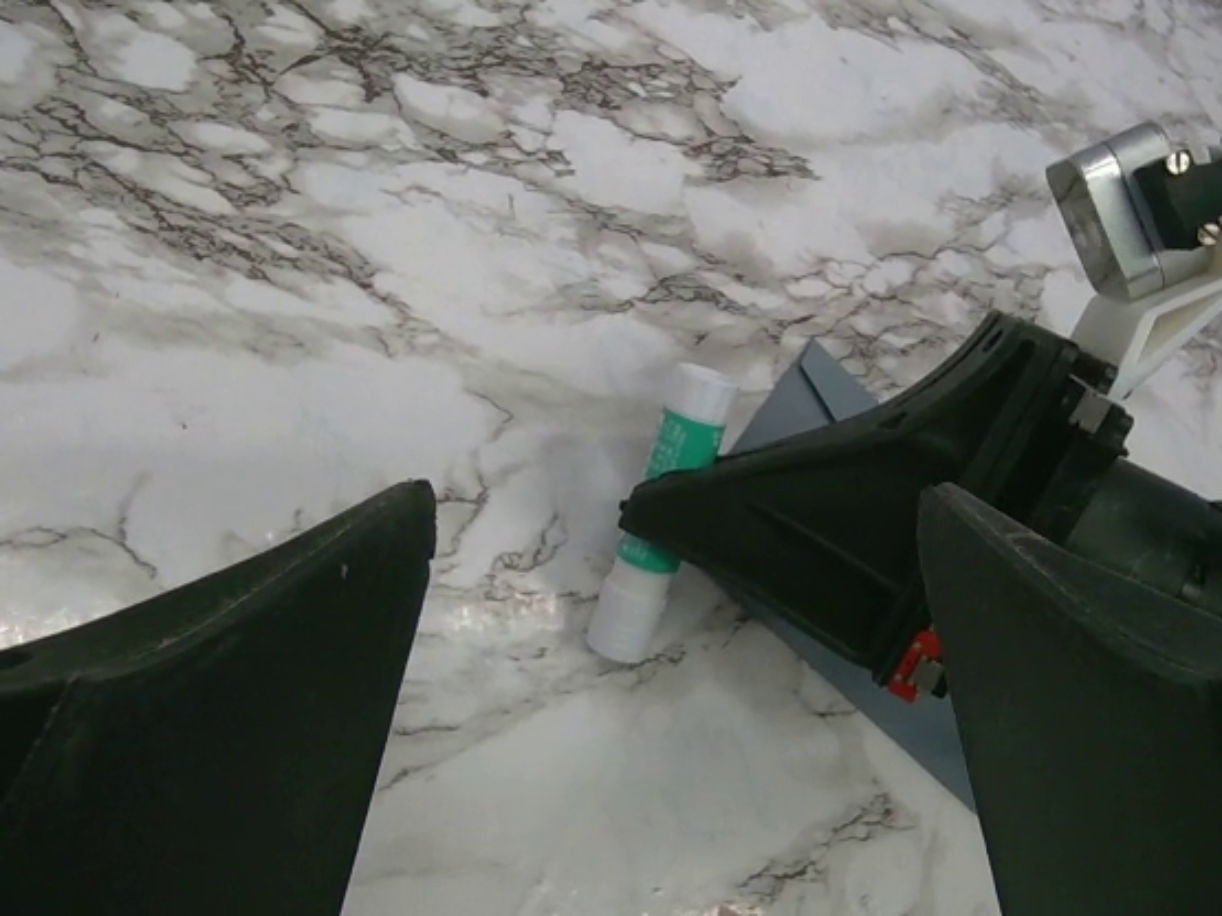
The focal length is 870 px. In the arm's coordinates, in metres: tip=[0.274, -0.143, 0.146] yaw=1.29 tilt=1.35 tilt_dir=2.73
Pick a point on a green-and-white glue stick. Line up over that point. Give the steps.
Green-and-white glue stick: pixel (628, 608)
Where the gripper would land: (469, 628)
Error right in the image ≈ 0.041 m
Error up in the image ≈ 0.006 m
Image right, in the arm's axes = (cos(yaw), sin(yaw)) = (cos(1.29), sin(1.29)) = (0.277, 0.961)
Image up, in the arm's axes = (-sin(yaw), cos(yaw)) = (-0.961, 0.277)
Move = error right × image right + error up × image up = 0.041 × (0.277, 0.961) + 0.006 × (-0.961, 0.277) = (0.006, 0.041) m
Target = tip + move = (0.274, -0.143) + (0.006, 0.041) = (0.280, -0.102) m
Distance to move = √(0.006² + 0.041²) = 0.041 m
Lined up before the move (within 0.02 m)? 0.041 ≥ 0.02, so no
